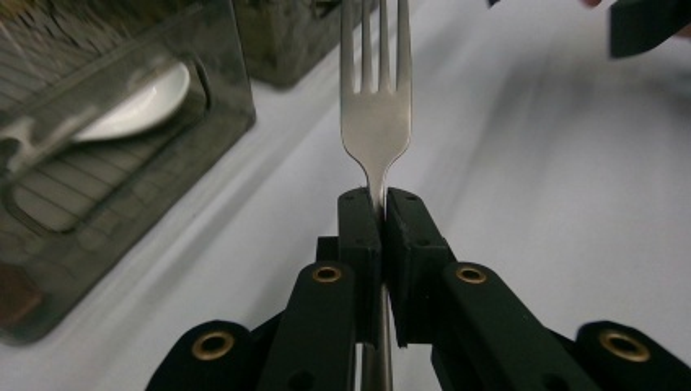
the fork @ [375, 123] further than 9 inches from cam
No.

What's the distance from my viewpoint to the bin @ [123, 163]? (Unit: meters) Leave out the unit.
0.187

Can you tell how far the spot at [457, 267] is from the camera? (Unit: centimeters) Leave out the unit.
7.3

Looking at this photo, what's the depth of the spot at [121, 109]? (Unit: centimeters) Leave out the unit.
19.4

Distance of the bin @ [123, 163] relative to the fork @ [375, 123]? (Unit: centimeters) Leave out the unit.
14.9

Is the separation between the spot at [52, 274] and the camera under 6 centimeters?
No.

